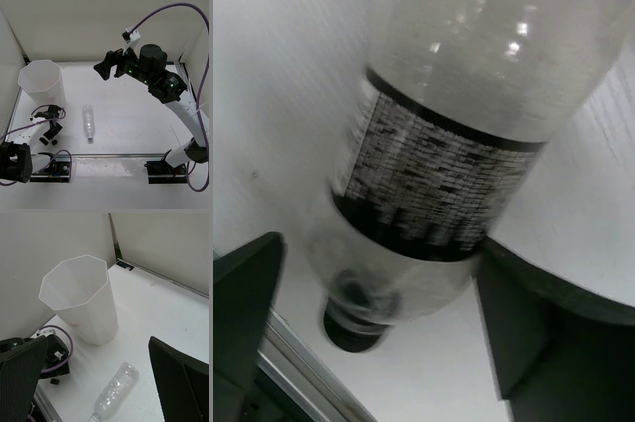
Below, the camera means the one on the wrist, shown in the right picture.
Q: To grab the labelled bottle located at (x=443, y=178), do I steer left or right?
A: right
